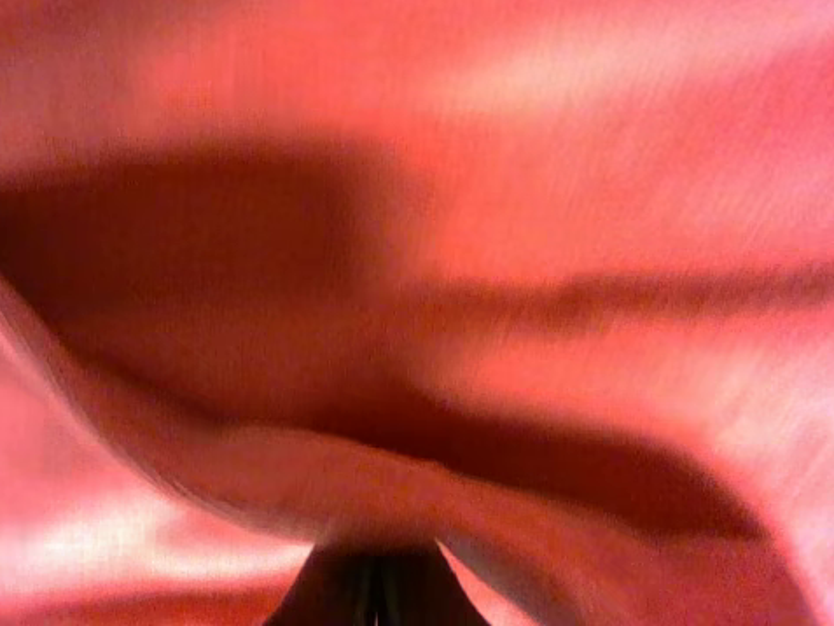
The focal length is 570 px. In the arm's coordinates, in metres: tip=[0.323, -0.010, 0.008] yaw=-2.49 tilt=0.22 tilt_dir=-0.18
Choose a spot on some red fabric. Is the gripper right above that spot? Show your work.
Red fabric: pixel (401, 270)
Spot straight below the gripper: (385, 471)
Gap right in the image ≈ 0.002 m
Gap up in the image ≈ 0.039 m
Image right, in the arm's axes = (cos(yaw), sin(yaw)) = (cos(-2.49), sin(-2.49)) = (-0.795, -0.606)
Image up, in the arm's axes = (-sin(yaw), cos(yaw)) = (0.606, -0.795)
Move = gap right × image right + gap up × image up = 0.002 × (-0.795, -0.606) + 0.039 × (0.606, -0.795) = (0.022, -0.032) m
Target = tip + move = (0.323, -0.010) + (0.022, -0.032) = (0.345, -0.042) m
Distance to move = √(0.022² + (-0.032)²) = 0.039 m
Lined up (within 0.02 m)? 0.039 ≥ 0.02, so no
